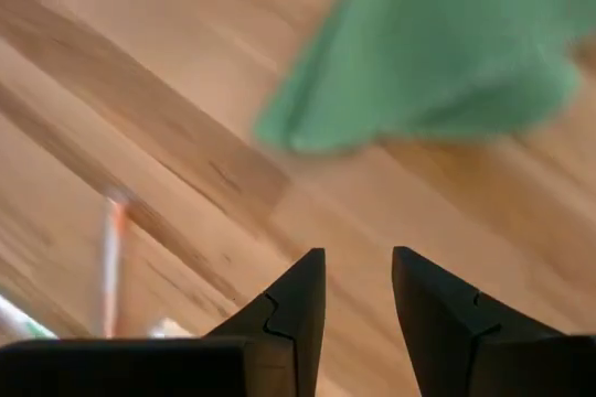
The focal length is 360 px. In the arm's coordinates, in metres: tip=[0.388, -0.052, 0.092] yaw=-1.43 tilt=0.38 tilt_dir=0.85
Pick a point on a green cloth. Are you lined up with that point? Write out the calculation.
Green cloth: pixel (434, 66)
Where the gripper would land: (392, 219)
Gap right in the image ≈ 0.021 m
Gap up in the image ≈ 0.079 m
Image right, in the arm's axes = (cos(yaw), sin(yaw)) = (cos(-1.43), sin(-1.43)) = (0.140, -0.990)
Image up, in the arm's axes = (-sin(yaw), cos(yaw)) = (0.990, 0.140)
Move = gap right × image right + gap up × image up = 0.021 × (0.140, -0.990) + 0.079 × (0.990, 0.140) = (0.081, -0.010) m
Target = tip + move = (0.388, -0.052) + (0.081, -0.010) = (0.469, -0.062) m
Length of the move = √(0.081² + (-0.010)²) = 0.082 m
Lined up (within 0.02 m)? 0.082 ≥ 0.02, so no
